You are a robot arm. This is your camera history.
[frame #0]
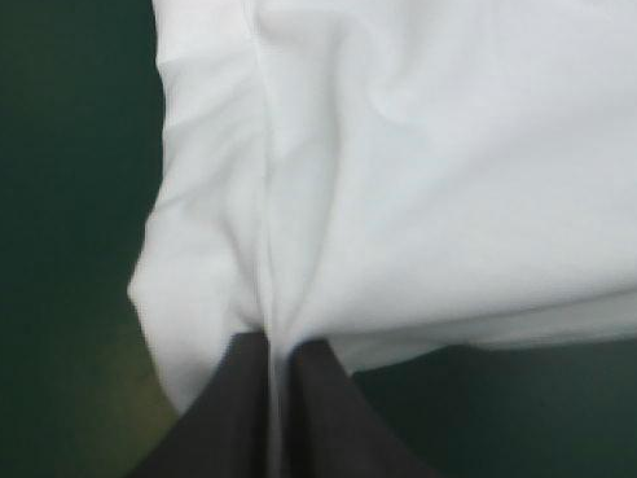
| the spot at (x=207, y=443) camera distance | 8.0 centimeters |
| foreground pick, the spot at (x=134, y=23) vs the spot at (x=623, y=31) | The spot at (x=623, y=31) |
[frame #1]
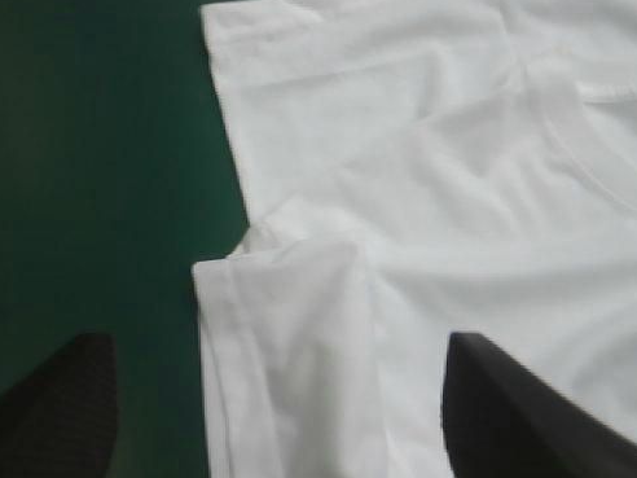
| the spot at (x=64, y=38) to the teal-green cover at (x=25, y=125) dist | 5.5 centimeters |
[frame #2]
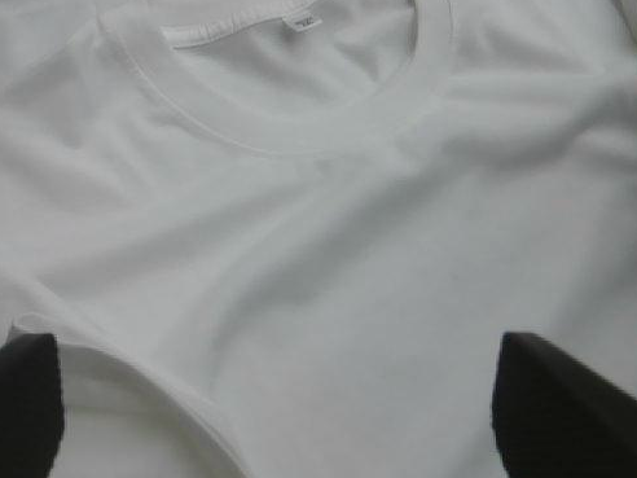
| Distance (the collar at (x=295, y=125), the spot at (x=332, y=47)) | 5.1 centimeters |
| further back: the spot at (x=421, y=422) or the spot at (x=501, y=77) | The spot at (x=501, y=77) |
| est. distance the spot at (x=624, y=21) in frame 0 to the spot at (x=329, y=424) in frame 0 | 14.7 centimeters |
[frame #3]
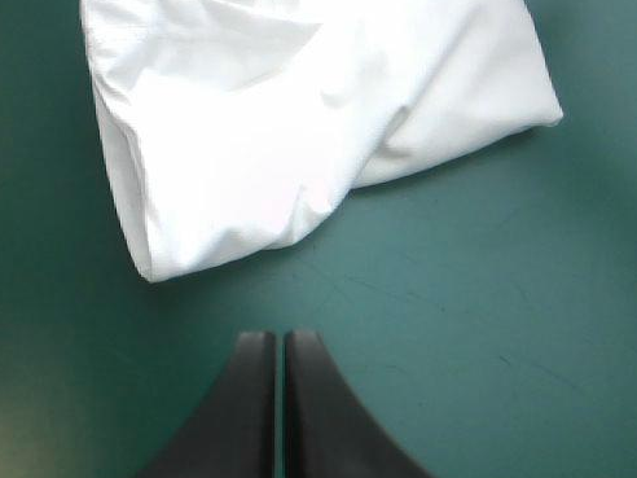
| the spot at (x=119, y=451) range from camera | 33.9 centimeters |
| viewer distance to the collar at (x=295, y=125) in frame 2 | 31.7 centimeters |
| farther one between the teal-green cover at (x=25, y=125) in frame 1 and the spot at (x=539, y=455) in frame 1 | The teal-green cover at (x=25, y=125) in frame 1 |
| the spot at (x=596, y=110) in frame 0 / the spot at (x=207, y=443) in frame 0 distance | 14.2 centimeters |
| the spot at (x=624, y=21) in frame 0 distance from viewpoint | 17.6 centimeters |
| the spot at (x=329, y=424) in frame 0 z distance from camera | 8.6 centimeters |
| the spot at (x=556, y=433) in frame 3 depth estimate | 35.8 centimeters |
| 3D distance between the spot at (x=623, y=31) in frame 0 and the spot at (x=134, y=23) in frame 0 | 18.2 centimeters |
